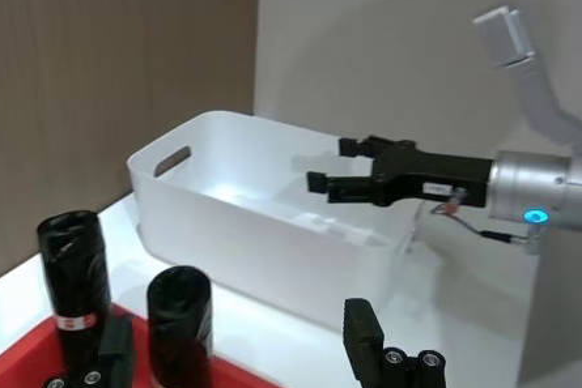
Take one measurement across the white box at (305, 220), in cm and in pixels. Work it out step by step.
True size ≈ 30.0 cm
Endpoints: (135, 154), (400, 258)
Size in pixels = sqrt((400 - 135)^2 + (258 - 154)^2) = 285 px
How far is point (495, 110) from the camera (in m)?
0.720
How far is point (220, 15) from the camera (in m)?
0.799
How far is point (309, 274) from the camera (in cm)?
47.7
